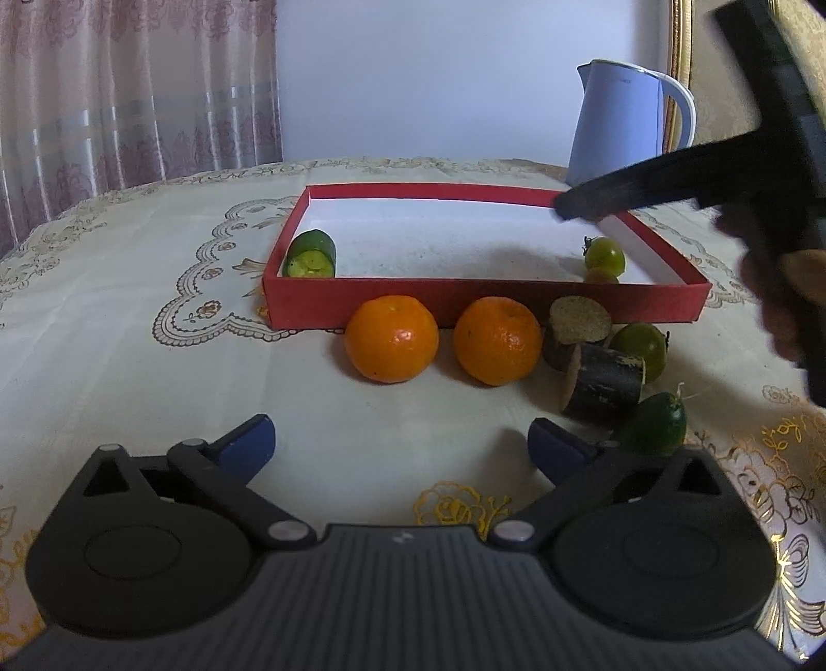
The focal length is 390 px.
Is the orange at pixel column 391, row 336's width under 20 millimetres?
No.
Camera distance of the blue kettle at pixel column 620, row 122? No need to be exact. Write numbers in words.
Four hundred fifty-two millimetres.
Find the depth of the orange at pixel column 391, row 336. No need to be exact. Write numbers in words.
One hundred sixty-nine millimetres.
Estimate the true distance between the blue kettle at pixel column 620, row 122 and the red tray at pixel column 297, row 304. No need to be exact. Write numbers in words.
Five hundred forty-seven millimetres.
